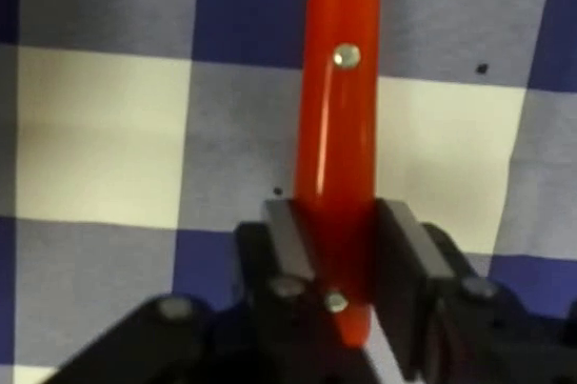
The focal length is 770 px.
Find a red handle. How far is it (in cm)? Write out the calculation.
Pixel: (338, 116)
Edges: (297, 148), (374, 150)
Apparent size = √((374 - 297)² + (150 - 148)²) = 77 px
Actual size ≈ 1.6 cm
Depth = focal length × actual size / apparent size = 770 × 1.6 / 77 = 16.0 cm
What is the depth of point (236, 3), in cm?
17.6
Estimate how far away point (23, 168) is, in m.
0.189
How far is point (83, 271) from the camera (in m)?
0.198
